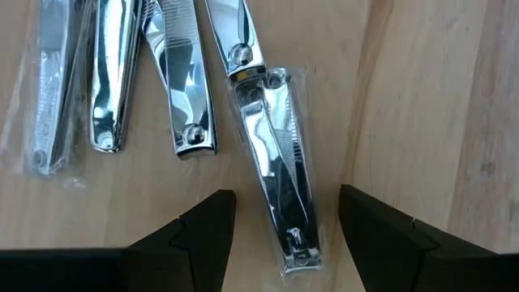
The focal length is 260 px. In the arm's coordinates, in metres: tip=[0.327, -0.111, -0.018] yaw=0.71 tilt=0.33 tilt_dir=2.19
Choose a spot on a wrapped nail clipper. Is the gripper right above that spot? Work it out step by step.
Wrapped nail clipper: at (276, 169)
Spot straight below the gripper: (286, 194)
Error right in the image ~ -0.004 m
Error up in the image ~ 0.012 m
Image right, in the arm's axes = (cos(yaw), sin(yaw)) = (cos(0.71), sin(0.71)) = (0.758, 0.652)
Image up, in the arm's axes = (-sin(yaw), cos(yaw)) = (-0.652, 0.758)
Move = error right * image right + error up * image up = -0.004 * (0.758, 0.652) + 0.012 * (-0.652, 0.758) = (-0.011, 0.006) m
Goal = tip + move = (0.327, -0.111) + (-0.011, 0.006) = (0.316, -0.105) m
Distance to move = sqrt((-0.011)**2 + 0.006**2) = 0.013 m
Lined up (within 0.02 m)? 0.013 < 0.02, so yes
